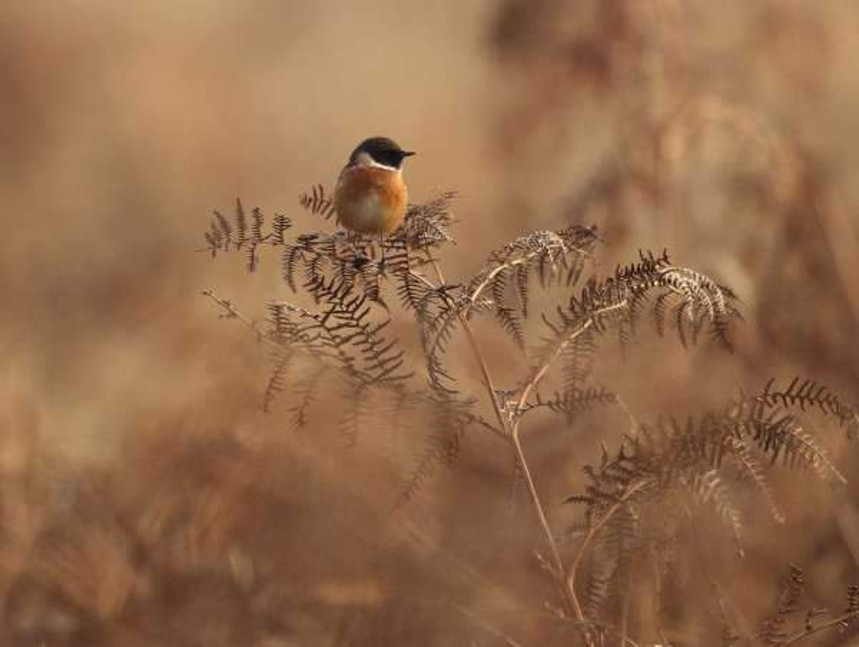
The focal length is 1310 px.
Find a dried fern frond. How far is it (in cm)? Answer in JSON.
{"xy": [531, 262], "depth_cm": 84.6}
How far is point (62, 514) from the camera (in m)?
1.183
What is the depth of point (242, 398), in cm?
116.0
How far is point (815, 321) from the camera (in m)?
1.210
